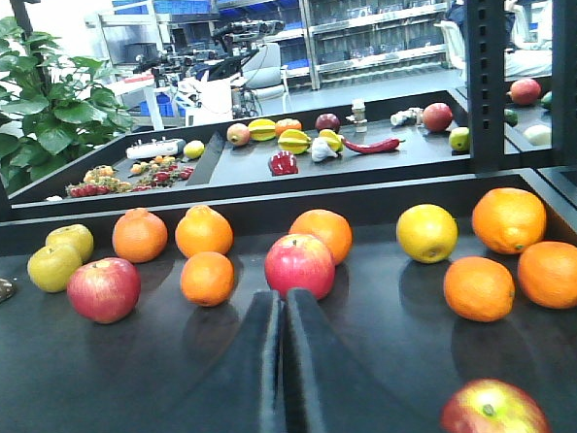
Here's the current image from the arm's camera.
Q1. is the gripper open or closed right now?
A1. the gripper looks closed, with its dark fingers together.

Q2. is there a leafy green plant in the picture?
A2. yes, there is

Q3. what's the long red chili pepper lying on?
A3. the dark raised shelf at the back

Q4. Are the camera and the surface at column 416, row 335 less than 40 centimeters apart?
A4. No

Q5. Please report the distance between the lens and the surface at column 83, row 127.
A5. 242.8 centimeters

Q6. What depth would a depth sensor at the camera report for the surface at column 557, row 132?
A6. 80.0 centimeters

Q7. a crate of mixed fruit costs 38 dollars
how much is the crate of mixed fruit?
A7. 38 dollars

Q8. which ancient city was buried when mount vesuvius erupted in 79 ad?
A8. the roman city of pompeii was buried by that eruption.

